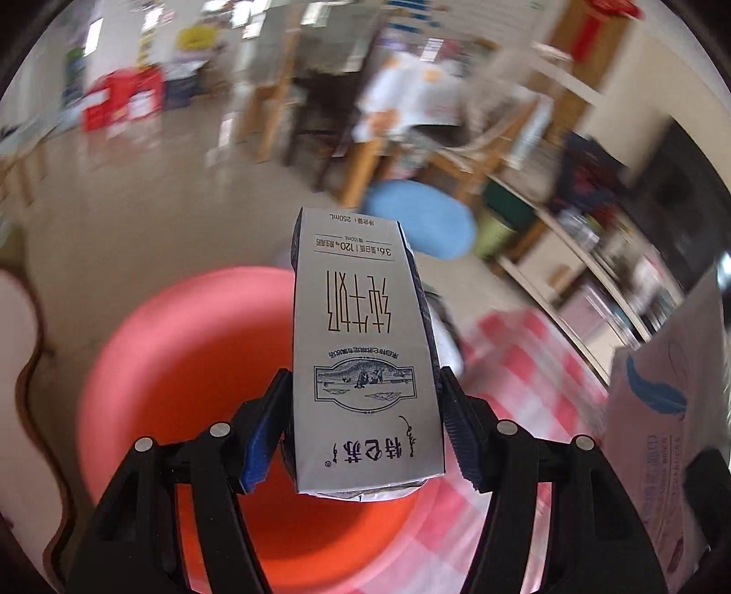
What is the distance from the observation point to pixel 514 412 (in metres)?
0.259

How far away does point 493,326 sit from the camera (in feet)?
1.682

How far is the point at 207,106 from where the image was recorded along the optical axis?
6.057 feet

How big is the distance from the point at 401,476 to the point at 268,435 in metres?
0.047

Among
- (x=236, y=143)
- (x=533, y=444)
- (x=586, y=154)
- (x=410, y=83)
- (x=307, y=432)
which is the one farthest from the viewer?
(x=236, y=143)

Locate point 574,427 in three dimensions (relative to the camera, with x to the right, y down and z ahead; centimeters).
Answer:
(28.1, 17.0, 27.7)

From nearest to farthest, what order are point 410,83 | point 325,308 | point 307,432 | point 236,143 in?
point 307,432
point 325,308
point 410,83
point 236,143

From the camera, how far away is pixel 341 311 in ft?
0.360

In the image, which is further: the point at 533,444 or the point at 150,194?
the point at 150,194

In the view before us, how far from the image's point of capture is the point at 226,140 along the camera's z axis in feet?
4.699

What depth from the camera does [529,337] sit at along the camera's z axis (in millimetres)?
363

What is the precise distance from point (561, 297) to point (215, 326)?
1.470 m

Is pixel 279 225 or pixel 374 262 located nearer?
pixel 374 262

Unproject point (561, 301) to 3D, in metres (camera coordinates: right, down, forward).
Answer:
(0.979, -0.006, 1.177)

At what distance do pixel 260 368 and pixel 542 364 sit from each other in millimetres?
356

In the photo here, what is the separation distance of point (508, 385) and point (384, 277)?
24.5 centimetres

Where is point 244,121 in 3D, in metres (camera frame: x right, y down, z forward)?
(-0.776, -1.136, 1.378)

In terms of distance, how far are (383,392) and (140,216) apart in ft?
4.017

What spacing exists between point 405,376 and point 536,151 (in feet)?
5.085

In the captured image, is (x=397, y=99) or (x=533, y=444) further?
(x=397, y=99)

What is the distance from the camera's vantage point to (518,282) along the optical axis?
1.314 meters

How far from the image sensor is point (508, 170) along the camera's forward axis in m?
1.220

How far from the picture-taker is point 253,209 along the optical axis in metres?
1.070
